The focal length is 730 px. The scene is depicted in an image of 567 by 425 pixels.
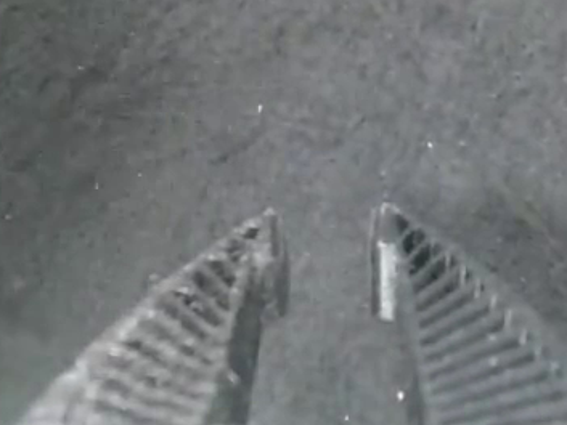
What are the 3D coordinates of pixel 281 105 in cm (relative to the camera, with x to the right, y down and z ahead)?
(0.0, -2.3, 15.5)

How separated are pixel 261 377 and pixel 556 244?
0.221ft

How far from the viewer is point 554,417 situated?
0.09 metres

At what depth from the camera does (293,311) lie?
0.16m

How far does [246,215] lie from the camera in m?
0.16

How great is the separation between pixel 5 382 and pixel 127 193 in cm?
4.7

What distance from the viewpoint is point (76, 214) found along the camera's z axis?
0.16m

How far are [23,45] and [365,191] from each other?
81mm

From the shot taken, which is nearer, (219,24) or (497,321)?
(497,321)

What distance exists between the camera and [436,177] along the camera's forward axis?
0.493 ft

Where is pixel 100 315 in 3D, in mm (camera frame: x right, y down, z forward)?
(-38, 21, 162)

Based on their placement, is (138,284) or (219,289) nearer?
(219,289)

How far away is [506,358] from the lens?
0.09m

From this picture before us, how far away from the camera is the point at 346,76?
0.15 m

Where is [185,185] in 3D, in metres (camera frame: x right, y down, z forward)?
(-0.021, -0.006, 0.159)

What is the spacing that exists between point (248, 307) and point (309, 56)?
64 millimetres

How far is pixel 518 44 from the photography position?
14.7cm

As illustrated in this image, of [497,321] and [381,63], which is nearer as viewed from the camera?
[497,321]

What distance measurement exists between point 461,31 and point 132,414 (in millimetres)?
101

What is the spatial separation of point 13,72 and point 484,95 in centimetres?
10.1

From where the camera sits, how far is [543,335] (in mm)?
95
